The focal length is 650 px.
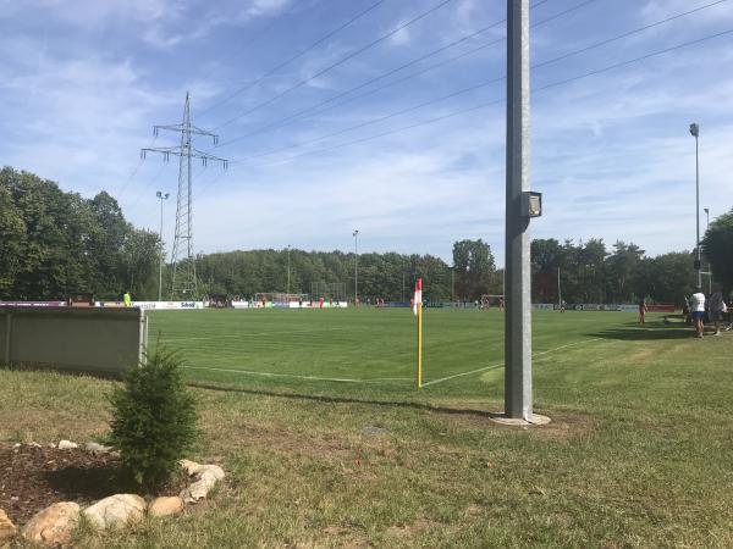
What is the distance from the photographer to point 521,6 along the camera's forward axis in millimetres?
9109

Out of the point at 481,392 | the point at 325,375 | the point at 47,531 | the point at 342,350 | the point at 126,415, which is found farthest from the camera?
the point at 342,350

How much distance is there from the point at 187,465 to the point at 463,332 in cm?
2542

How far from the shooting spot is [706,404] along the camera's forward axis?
32.7 ft

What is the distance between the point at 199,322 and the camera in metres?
41.3

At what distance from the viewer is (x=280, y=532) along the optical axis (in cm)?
457

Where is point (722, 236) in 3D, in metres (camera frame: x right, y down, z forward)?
(16.92, -1.83, 30.91)

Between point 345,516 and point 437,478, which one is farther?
point 437,478

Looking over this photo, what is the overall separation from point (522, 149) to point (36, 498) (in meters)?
7.13

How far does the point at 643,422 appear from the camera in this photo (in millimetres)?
8547

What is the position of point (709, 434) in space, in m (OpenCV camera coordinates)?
(4.10, 1.92, 7.79)

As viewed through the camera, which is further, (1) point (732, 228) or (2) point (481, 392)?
(1) point (732, 228)

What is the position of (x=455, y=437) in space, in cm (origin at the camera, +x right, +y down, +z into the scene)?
(104, 192, 764)

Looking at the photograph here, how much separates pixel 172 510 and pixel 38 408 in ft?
17.6

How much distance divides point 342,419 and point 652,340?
18.0 m

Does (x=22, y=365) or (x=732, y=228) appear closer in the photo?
(x=22, y=365)

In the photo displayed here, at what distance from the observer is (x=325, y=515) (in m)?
4.92

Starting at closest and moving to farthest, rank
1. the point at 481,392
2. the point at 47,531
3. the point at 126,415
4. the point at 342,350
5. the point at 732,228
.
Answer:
1. the point at 47,531
2. the point at 126,415
3. the point at 481,392
4. the point at 342,350
5. the point at 732,228

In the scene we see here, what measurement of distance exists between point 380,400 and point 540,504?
5595mm

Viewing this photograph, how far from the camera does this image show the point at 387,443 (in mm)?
7352

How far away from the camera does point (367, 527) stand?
4.70 meters

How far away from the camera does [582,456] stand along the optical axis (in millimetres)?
6699

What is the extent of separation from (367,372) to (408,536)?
1102 cm
